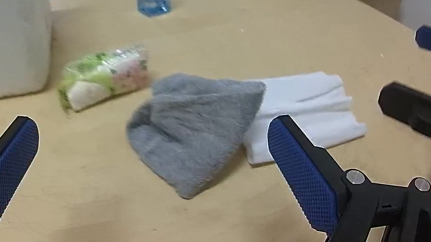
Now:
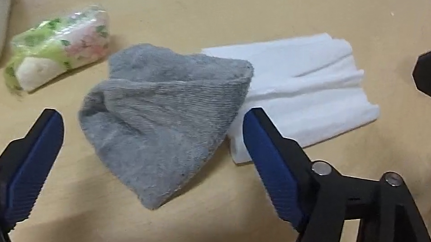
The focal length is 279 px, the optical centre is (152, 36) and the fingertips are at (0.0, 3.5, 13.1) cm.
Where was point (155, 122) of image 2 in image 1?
[192, 128]
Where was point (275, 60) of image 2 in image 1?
[281, 88]
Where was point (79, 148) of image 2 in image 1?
[124, 154]
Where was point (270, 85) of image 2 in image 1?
[277, 106]
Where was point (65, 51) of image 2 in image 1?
[112, 79]
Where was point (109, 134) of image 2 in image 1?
[152, 141]
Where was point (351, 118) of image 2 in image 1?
[342, 133]
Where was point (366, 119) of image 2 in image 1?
[355, 135]
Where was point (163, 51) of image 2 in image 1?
[196, 77]
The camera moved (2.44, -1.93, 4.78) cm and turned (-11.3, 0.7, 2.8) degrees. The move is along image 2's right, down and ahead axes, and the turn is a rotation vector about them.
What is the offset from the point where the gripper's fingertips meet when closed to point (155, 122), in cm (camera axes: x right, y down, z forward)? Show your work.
Match in image 1: (192, 128)
Lens distortion: small
With the camera's turn undone = (192, 128) rotated by (11.3, -0.7, -2.8) degrees = (190, 68)
Disparity in y = 68 − 122 = -54 px
Pixels from centre = 68 − 36 = 32 px
Depth = (focal length × move down − pixels from centre × move ahead) ÷ disparity = (279 × (-1.93) − 32 × 4.78) ÷ (-54) = (-538.47 − 152.96) ÷ (-54) = -691.43 ÷ (-54) = 12.8 cm
Right of the camera ≈ 0.2 cm
Down from the camera ≈ 4.1 cm
Offset = (right, down, depth) − fingertips = (0.2, 4.1, 12.8) − (0.0, 3.5, 13.1) = (0.2, 0.6, -0.3) cm
Between the fingers? yes
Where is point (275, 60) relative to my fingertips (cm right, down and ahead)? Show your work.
Match in image 1: (281, 88)
Lens distortion: too large to triangulate
Depth by eye ≈ 17.9 cm
Right of the camera ≈ 8.5 cm
Down from the camera ≈ 1.6 cm
Offset = (right, down, depth) − fingertips = (8.5, 1.6, 17.9) − (0.0, 3.5, 13.1) = (8.5, -1.9, 4.8) cm
Between the fingers? no
